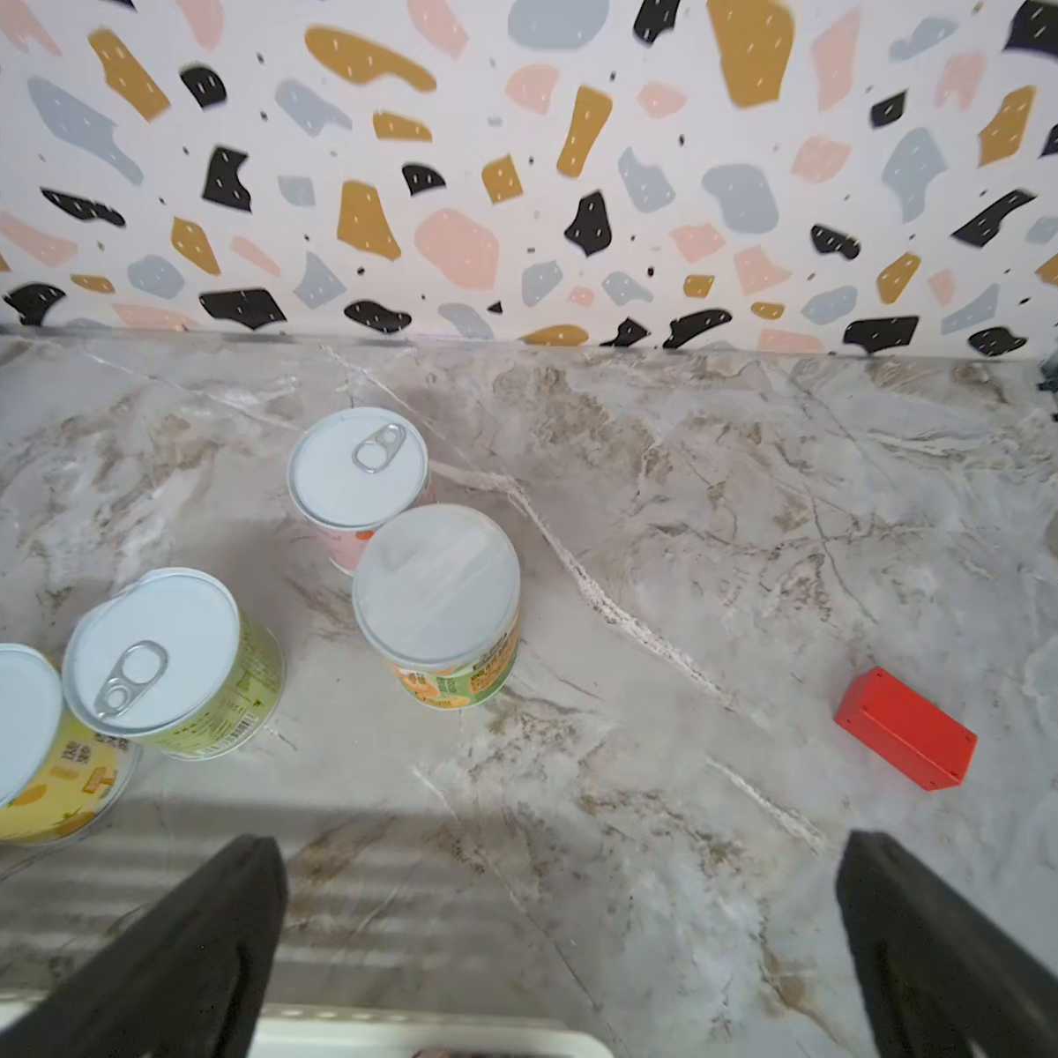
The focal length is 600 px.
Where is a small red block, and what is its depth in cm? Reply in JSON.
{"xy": [905, 730], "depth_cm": 31.0}
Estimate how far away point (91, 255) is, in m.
0.414
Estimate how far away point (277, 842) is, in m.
0.295
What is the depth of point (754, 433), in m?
0.429
